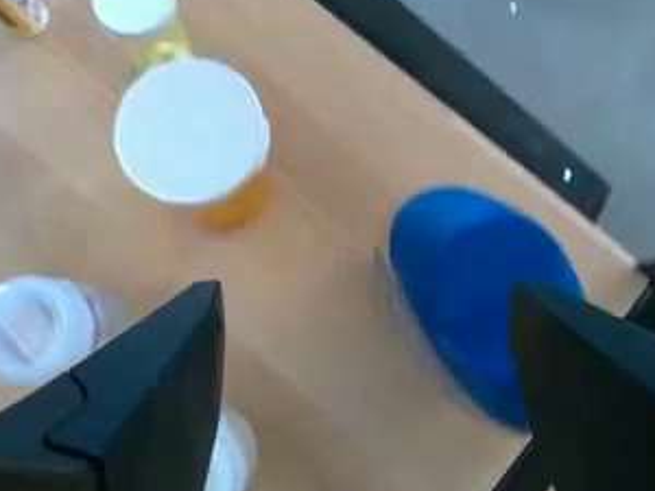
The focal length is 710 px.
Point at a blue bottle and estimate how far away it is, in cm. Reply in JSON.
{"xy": [477, 293], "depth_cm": 17.3}
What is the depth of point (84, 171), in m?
0.275
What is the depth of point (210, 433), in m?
0.095
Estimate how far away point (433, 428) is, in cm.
25.4
